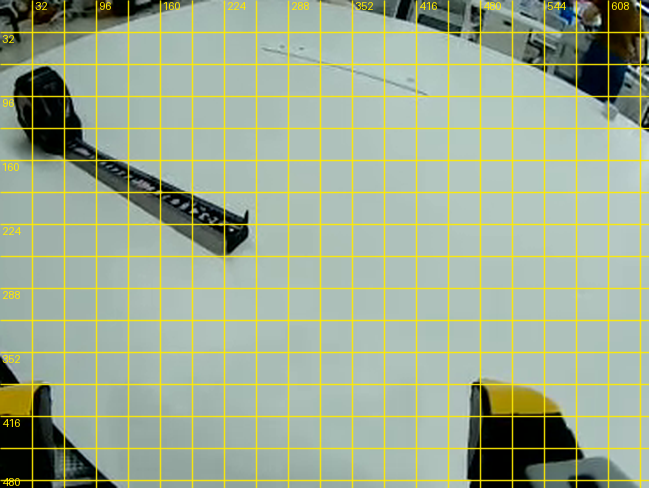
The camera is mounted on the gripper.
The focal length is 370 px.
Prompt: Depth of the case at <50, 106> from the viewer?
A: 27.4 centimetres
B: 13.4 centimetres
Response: A

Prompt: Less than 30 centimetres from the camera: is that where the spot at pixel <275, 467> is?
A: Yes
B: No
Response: A

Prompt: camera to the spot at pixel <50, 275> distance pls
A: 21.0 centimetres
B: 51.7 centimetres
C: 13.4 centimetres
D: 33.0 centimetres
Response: A

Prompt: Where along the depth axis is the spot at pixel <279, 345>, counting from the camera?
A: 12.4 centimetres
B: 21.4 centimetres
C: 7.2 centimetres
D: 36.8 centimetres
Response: B

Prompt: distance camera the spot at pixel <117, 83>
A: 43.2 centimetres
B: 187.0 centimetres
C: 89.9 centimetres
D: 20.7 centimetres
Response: A

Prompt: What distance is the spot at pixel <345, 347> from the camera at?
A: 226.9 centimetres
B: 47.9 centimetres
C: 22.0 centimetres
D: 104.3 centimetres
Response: C

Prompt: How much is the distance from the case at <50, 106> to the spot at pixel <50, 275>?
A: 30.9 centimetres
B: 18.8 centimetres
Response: B

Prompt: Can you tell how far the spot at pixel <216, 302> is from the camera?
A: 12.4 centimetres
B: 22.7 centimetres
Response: B

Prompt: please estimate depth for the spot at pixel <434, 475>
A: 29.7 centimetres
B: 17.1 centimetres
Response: B

